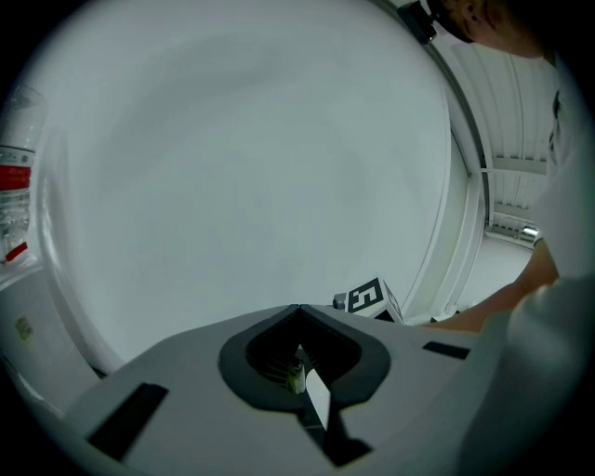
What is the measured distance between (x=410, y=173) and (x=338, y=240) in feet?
1.33

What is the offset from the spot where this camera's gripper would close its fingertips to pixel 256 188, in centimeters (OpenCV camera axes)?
(-9.4, -15.4, 16.0)

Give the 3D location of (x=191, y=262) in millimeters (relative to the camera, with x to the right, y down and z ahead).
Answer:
(-232, 54, 258)

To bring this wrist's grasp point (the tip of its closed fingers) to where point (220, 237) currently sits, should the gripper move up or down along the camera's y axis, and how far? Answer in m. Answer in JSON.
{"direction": "up", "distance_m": 0.054}

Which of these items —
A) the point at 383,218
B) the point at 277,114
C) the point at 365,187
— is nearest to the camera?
the point at 277,114

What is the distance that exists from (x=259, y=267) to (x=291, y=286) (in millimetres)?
101

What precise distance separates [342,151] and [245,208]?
0.27 m

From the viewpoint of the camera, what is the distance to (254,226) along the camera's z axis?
287 mm

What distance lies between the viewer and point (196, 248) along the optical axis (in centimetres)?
25.7

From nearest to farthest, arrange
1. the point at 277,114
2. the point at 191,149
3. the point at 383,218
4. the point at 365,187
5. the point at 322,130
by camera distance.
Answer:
the point at 191,149 < the point at 277,114 < the point at 322,130 < the point at 365,187 < the point at 383,218

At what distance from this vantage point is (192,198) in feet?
0.77

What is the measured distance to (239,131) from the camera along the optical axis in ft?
0.76

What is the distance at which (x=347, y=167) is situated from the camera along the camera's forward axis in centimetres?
32.4

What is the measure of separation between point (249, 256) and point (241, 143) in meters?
0.24

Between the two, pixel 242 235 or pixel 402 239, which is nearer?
pixel 242 235

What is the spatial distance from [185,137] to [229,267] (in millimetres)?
290

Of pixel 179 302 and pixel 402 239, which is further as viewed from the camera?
pixel 402 239

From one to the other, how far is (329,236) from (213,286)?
30.7 cm

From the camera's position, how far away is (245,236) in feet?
0.94

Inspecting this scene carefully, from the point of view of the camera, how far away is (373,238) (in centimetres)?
41.4

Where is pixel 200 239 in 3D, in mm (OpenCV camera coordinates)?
(-203, 3, 255)

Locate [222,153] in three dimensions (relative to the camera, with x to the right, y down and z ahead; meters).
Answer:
(-0.149, -0.165, 0.232)

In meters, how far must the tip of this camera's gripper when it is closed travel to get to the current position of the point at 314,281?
0.27

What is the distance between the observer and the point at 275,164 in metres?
0.27

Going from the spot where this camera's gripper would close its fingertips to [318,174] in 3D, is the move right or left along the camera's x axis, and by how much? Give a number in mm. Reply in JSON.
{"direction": "right", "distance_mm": 38}

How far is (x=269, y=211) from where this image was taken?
28.9cm

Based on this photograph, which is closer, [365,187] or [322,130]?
[322,130]
